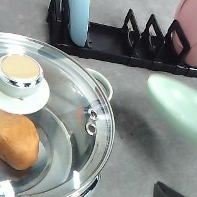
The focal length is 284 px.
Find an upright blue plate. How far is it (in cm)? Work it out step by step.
Position in the image: (77, 4)
Edge pixels: (69, 9), (89, 9)
Size in the image = 89 − 69 = 20 px
Physical size ≈ 3.8 cm
Distance = focal length × physical size ÷ size in the image = 284 × 3.8 ÷ 20 = 54.0 cm
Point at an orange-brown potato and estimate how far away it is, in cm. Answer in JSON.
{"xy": [11, 137], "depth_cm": 33.7}
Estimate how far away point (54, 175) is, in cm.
39.6
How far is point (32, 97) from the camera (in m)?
0.290
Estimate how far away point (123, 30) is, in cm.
71.4
